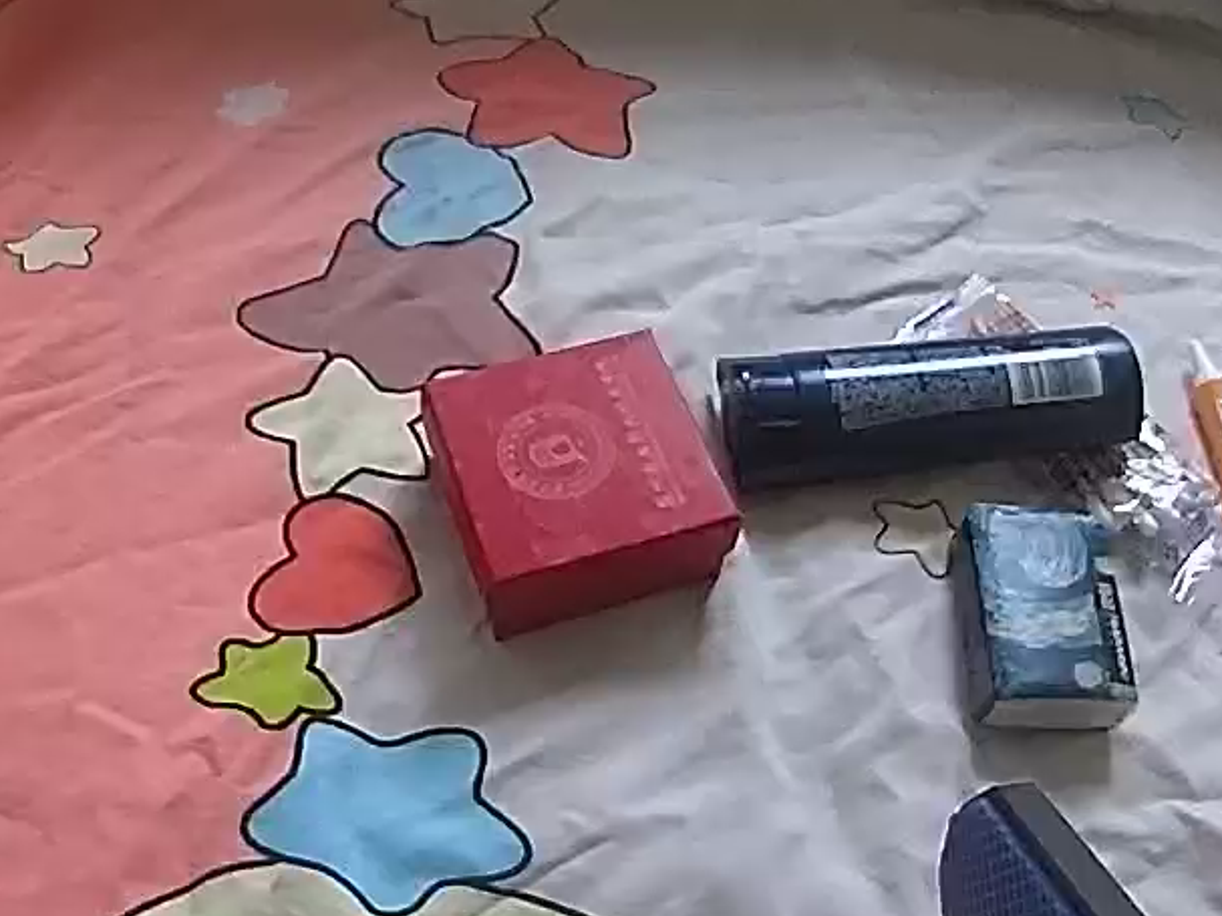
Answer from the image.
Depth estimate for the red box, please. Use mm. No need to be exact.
325 mm
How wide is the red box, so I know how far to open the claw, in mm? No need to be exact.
72 mm
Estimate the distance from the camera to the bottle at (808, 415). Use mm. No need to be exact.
348 mm
